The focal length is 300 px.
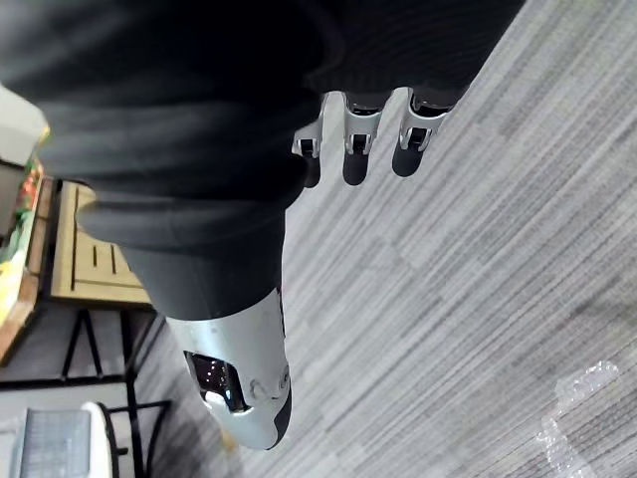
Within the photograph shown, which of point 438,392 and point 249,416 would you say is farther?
point 438,392

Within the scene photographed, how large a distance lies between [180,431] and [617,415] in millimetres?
1399

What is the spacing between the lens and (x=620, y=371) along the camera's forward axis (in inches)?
17.67

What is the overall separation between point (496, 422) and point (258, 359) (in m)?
0.641

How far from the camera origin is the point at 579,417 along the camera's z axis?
1.539ft

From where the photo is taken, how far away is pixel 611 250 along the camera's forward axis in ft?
1.593

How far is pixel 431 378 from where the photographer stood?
0.638 metres

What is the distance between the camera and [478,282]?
24.11 inches

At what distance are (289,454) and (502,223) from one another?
0.813m

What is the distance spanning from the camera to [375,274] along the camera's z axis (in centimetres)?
78.3

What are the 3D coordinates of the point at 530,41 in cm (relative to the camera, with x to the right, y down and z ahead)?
(47.4, -45.1, 64.0)

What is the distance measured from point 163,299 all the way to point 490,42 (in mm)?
97

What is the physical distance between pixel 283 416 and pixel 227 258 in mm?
91

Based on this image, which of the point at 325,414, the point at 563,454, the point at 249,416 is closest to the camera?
the point at 249,416

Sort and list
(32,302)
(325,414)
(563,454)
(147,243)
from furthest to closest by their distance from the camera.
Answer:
(32,302) > (325,414) > (563,454) > (147,243)

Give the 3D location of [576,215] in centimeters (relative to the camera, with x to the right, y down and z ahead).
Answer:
(46.9, -6.1, 52.5)

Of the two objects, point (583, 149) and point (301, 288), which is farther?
point (301, 288)

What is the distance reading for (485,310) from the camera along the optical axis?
1.947 feet

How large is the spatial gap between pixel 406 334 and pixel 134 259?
70.5 centimetres

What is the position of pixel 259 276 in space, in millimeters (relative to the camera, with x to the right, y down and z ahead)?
(-13, 7, 76)

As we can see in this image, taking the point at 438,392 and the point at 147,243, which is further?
the point at 438,392

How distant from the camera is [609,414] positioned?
1.463 ft

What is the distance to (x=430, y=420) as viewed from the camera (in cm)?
62.0
